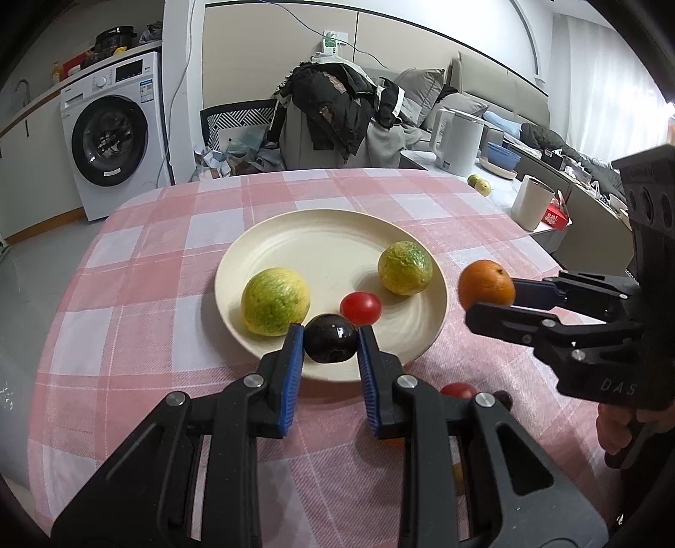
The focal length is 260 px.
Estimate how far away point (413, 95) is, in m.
1.228
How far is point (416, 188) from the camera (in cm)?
42.8
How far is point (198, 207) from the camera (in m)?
0.327
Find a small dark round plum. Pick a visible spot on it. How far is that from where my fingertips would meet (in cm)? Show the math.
Where the fingertips would meet: at (329, 331), depth ≈ 13.1 cm
Small dark round plum: at (330, 344), depth ≈ 11.1 cm
Forward = object depth - fingertip depth = 11.1 - 13.1 = -2.0 cm
Right of the fingertips ≈ 0.0 cm
Down from the fingertips ≈ 0.1 cm
Straight-line distance = √(forward² + right² + down²) = √((-2.0)² + 0.0² + 0.1²) = 2.0 cm
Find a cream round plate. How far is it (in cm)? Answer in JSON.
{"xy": [320, 235], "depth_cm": 27.8}
